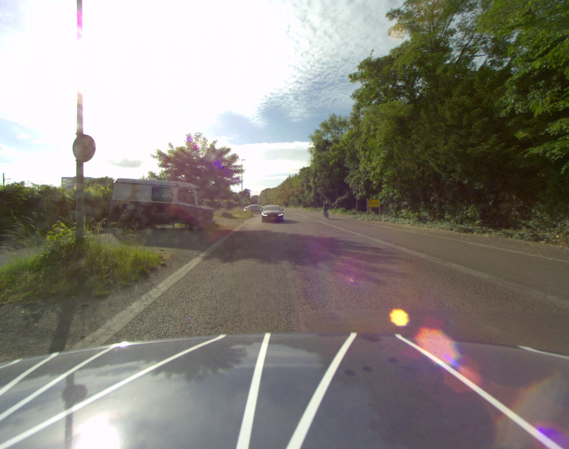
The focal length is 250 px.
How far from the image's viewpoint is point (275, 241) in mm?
11580

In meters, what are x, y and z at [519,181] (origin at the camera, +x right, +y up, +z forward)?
(9.04, 1.71, 10.43)

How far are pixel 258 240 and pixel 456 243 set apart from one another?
25.6 ft

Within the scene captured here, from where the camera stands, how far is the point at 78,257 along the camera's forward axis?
4878mm

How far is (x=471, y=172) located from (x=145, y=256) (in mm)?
10711

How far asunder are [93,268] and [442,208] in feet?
52.4

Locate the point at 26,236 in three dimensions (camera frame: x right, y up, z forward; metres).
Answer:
(-9.69, -0.44, 8.91)

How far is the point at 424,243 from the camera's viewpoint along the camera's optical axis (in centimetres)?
1028

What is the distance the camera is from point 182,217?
1311 centimetres

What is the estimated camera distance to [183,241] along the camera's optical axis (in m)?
10.5

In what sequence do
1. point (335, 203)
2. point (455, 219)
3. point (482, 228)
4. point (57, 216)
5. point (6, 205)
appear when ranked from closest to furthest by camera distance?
point (6, 205)
point (57, 216)
point (482, 228)
point (455, 219)
point (335, 203)

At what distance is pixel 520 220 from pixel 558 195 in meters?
1.88

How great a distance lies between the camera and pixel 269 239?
12.3 metres

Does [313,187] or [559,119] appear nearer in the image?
[559,119]

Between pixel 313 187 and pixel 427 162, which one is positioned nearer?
pixel 427 162

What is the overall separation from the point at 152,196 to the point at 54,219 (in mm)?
4167

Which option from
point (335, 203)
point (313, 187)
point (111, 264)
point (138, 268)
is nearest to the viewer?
point (111, 264)

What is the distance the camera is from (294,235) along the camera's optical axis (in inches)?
539

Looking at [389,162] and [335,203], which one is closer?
[389,162]

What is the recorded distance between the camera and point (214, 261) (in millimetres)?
7598

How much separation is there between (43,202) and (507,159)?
16904mm

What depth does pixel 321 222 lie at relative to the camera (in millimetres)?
21555

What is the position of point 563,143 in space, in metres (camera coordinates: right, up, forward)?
(8.08, 2.40, 7.84)
